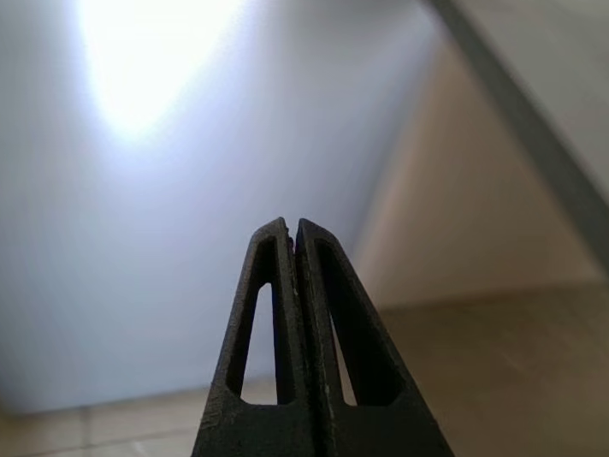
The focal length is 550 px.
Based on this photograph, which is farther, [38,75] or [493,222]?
[493,222]

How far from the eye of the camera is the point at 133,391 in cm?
98.9

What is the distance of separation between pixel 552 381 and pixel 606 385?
122 millimetres

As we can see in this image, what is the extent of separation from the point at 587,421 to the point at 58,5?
1213mm

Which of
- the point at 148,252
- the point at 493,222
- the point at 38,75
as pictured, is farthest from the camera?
the point at 493,222

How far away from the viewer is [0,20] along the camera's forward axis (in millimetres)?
498

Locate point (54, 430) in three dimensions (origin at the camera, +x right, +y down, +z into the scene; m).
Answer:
(-0.449, 0.361, 0.925)

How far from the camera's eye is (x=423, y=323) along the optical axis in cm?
128.2

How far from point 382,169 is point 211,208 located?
0.840ft

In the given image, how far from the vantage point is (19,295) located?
73.3cm

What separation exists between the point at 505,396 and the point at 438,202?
458 mm

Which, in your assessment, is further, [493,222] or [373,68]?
[493,222]

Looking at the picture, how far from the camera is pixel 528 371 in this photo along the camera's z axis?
4.057 ft

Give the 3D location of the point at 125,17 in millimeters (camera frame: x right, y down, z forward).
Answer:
(-179, -210, 539)

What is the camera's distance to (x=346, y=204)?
835mm

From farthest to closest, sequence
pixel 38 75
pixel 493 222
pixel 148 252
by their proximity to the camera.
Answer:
pixel 493 222 → pixel 148 252 → pixel 38 75

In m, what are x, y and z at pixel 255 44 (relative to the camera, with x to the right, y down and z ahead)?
(-0.056, -0.201, 0.611)

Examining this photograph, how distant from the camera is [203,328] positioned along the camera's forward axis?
92.4 centimetres

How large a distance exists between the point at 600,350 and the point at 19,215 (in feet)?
4.150

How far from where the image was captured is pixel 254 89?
0.648 m

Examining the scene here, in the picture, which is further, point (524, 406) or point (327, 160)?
point (524, 406)

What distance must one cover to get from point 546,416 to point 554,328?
25.6 cm

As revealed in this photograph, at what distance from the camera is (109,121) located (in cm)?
60.7
